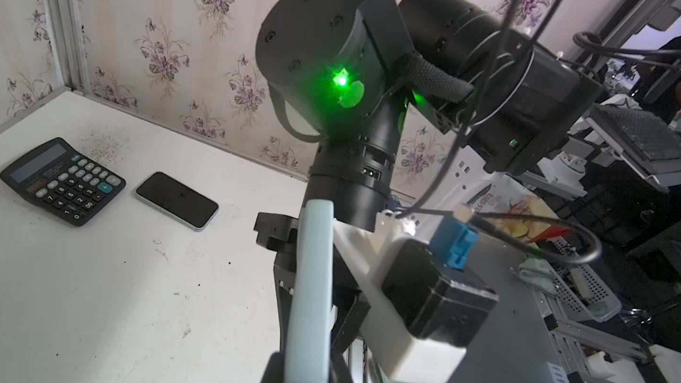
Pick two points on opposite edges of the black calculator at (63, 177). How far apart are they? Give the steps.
Real size ~ 11.4 cm
Edge pixels: (43, 207), (80, 153)
Size in the image = sqrt((80 - 43)**2 + (207 - 153)**2) = 65 px
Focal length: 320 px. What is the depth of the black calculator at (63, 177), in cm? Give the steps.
Distance from the camera = focal length * real size / size in the image = 320 * 11.4 / 65 = 56.1 cm
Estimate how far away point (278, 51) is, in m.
0.17
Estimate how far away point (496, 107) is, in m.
0.22
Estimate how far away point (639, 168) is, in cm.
55.5
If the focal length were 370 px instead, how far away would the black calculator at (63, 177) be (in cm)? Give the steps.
Distance from the camera = focal length * real size / size in the image = 370 * 11.4 / 65 = 64.9 cm
